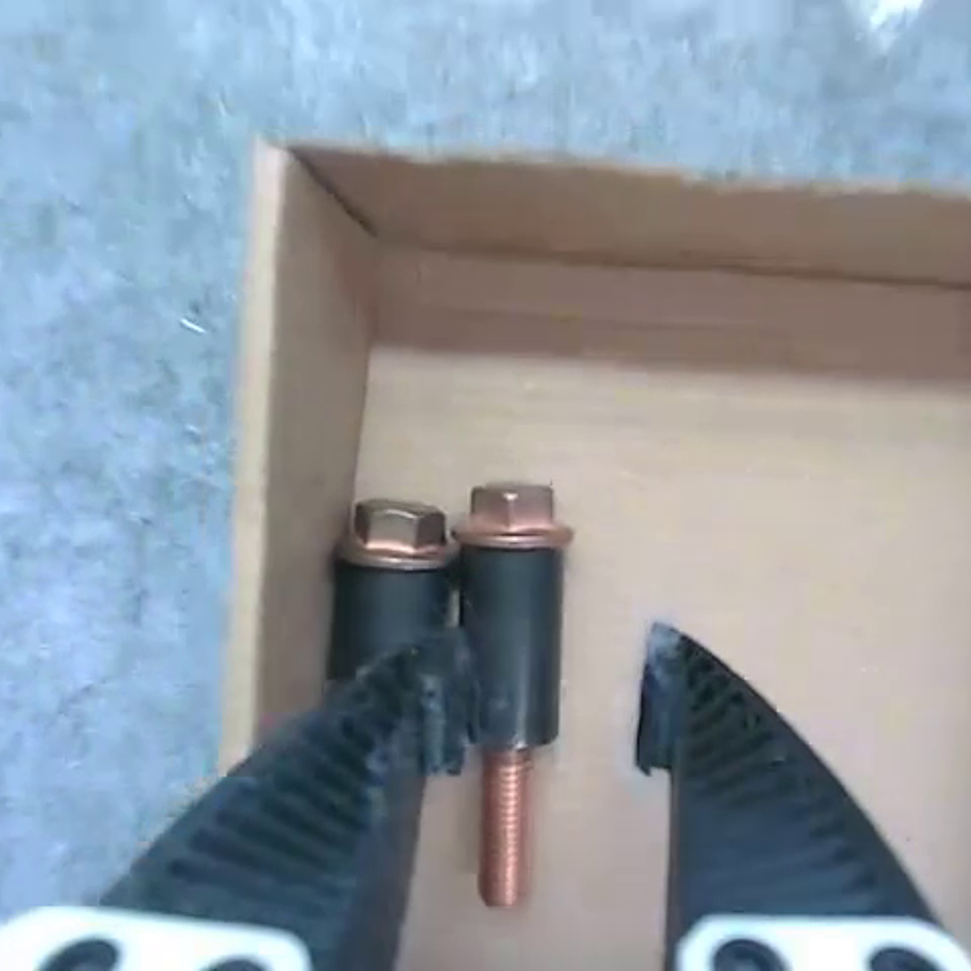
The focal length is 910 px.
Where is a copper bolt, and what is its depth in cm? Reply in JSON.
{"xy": [506, 769], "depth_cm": 15.7}
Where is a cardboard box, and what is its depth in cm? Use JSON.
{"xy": [844, 429], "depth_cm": 16.4}
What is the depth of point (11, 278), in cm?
16.2
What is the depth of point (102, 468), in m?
0.164
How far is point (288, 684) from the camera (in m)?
0.132
